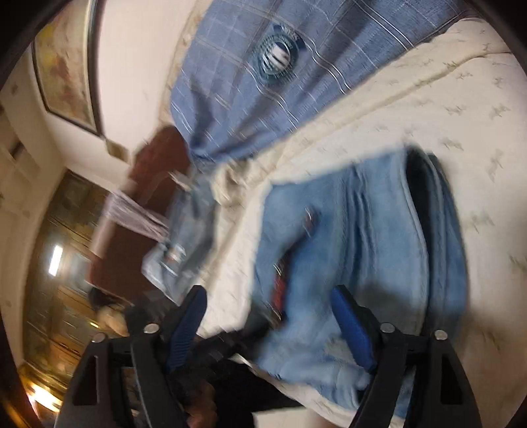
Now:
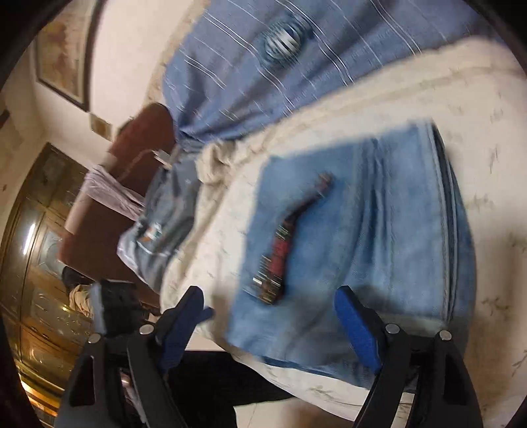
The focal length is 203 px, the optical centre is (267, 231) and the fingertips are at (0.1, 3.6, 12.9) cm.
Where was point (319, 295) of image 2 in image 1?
[312, 325]
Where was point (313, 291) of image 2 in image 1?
[307, 321]
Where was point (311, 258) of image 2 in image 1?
[304, 292]
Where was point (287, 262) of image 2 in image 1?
[285, 295]
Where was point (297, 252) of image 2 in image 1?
[293, 286]
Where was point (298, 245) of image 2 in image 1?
[294, 280]
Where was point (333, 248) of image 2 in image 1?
[322, 282]
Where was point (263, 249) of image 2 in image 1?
[267, 281]
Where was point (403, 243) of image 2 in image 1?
[384, 278]
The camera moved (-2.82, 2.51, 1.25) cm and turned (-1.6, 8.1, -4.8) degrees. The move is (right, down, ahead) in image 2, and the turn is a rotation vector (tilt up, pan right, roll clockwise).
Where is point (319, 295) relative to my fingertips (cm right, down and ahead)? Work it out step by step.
Match in image 1: (312, 325)
Lens distortion: small
Corrected for the turn = (312, 325) rotated by (1.6, -8.1, 4.8) degrees = (275, 319)
Parallax in x = 275 - 319 = -44 px
Pixels from centre = 275 - 267 = 8 px
Depth = (focal length × move right - pixels from centre × move ahead) / parallax = (203 × (-2.82) - 8 × 1.25) / (-44) = (-572.46 - 10) / (-44) = -582.46 / (-44) = 13.2 cm
Right of the camera ≈ 3.6 cm
Down from the camera ≈ 4.5 cm
Offset = (right, down, depth) - fingertips = (3.6, 4.5, 13.2) - (0.1, 3.6, 12.9) = (3.5, 0.9, 0.3) cm
Is that point where the fingertips would close? maybe
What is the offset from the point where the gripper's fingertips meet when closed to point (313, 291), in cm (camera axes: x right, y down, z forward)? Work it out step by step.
Match in image 1: (307, 321)
Lens distortion: small
Corrected for the turn = (307, 321) rotated by (1.6, -8.1, 4.8) degrees = (270, 315)
Parallax in x = 270 - 313 = -43 px
Pixels from centre = 270 - 267 = 3 px
Depth = (focal length × move right - pixels from centre × move ahead) / parallax = (203 × (-2.82) - 3 × 1.25) / (-43) = (-572.46 - 3.75) / (-43) = -576.21 / (-43) = 13.4 cm
Right of the camera ≈ 3.2 cm
Down from the camera ≈ 4.2 cm
Offset = (right, down, depth) - fingertips = (3.2, 4.2, 13.4) - (0.1, 3.6, 12.9) = (3.1, 0.6, 0.5) cm
Is that point where the fingertips would close? maybe
